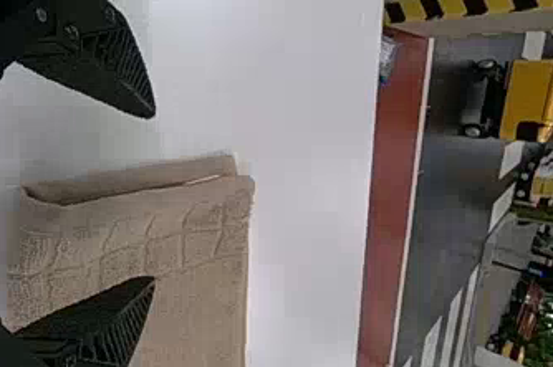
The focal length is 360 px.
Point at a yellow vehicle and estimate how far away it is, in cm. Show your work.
Position in the image: (514, 95)
Edge pixels: (510, 140), (516, 62)
Apparent size = √((516 − 510)² + (140 − 62)²) = 78 px
Actual size ≈ 69.9 cm
Depth = focal length × actual size ÷ apparent size = 360 × 69.9 ÷ 78 = 322.6 cm
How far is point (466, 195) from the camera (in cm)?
439.8
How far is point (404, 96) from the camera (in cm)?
242.8
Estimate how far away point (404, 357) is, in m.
3.775
